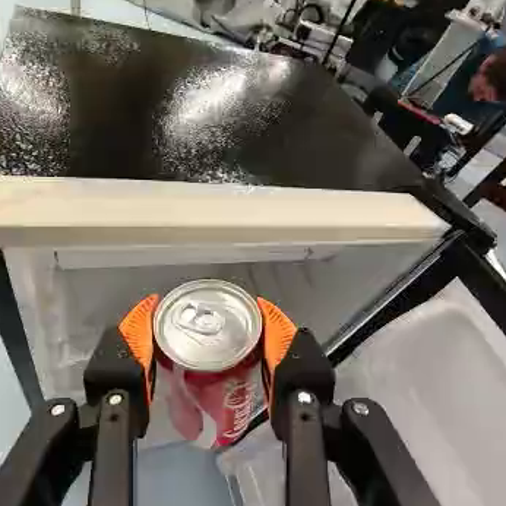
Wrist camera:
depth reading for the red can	165 mm
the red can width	45 mm
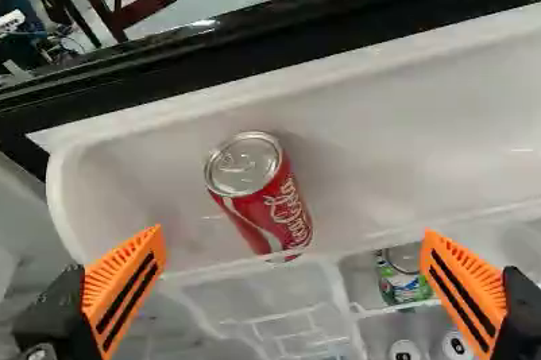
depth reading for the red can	198 mm
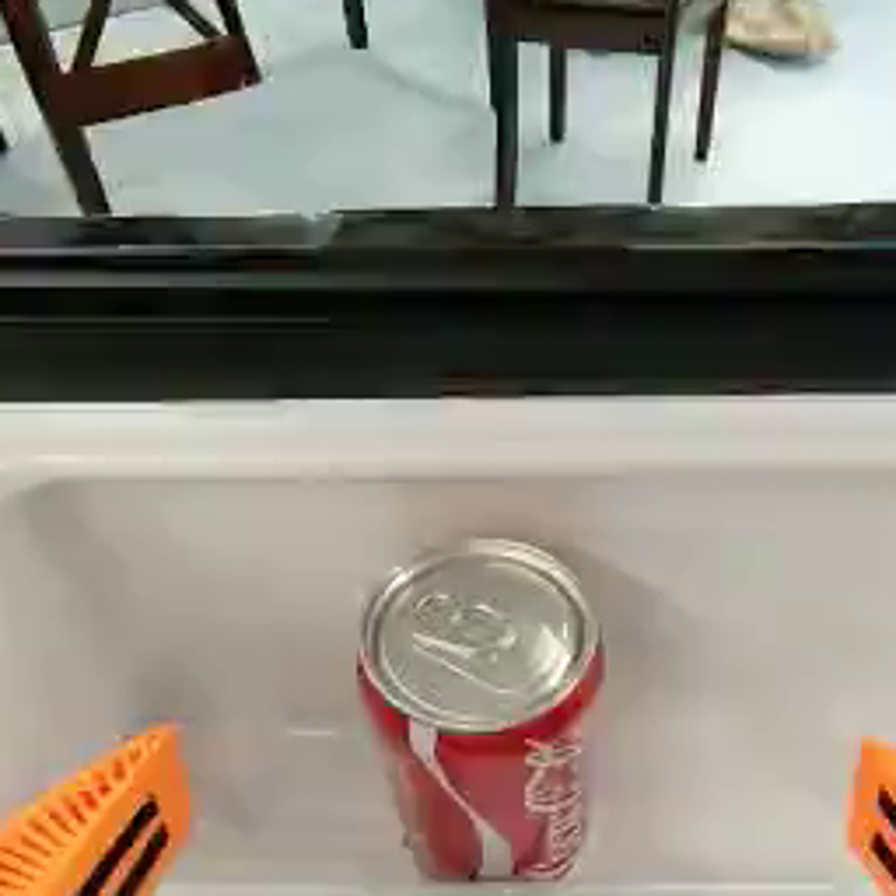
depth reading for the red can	186 mm
